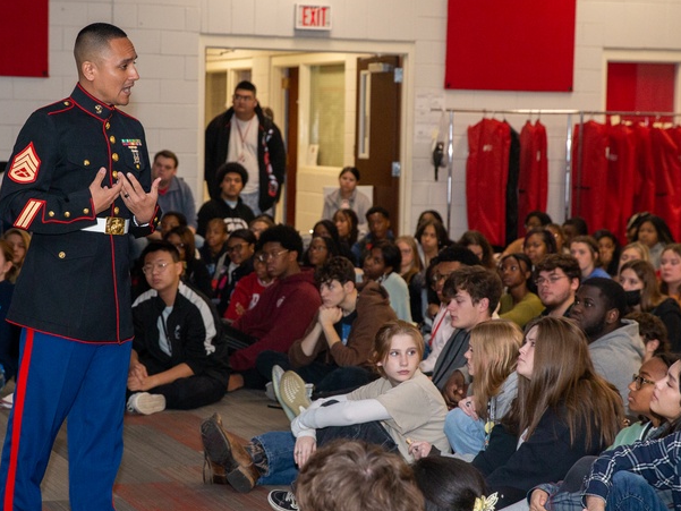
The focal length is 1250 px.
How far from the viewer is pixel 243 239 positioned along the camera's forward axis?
28.6ft

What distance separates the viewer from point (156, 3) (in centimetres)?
1028

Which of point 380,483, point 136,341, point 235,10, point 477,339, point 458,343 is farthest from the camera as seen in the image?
point 235,10

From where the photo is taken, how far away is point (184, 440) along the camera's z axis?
20.6 feet

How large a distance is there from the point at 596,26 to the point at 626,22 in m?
0.30

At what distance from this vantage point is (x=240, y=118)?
10.7m

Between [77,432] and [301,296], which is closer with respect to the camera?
[77,432]

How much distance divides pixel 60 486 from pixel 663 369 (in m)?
2.51

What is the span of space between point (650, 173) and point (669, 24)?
1.50m

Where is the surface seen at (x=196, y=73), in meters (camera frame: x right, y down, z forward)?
(-1.21, -1.53, 10.47)

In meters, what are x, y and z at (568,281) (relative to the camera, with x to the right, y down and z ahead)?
(1.11, 0.13, 6.13)

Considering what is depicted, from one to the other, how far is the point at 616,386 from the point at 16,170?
276 centimetres

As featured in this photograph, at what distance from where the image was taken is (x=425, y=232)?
375 inches

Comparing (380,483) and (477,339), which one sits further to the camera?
(477,339)

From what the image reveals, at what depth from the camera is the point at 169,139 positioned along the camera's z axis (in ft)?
34.4

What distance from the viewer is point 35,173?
3688 millimetres

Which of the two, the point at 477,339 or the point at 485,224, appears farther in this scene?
the point at 485,224

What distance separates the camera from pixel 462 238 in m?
8.98

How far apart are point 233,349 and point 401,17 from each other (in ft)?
13.9

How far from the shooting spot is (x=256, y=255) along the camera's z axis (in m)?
7.94

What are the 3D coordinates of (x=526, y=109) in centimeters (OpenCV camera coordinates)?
(166, -131, 1125)

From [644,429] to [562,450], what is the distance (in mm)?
317

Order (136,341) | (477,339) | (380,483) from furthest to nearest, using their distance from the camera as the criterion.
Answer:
(136,341) > (477,339) > (380,483)
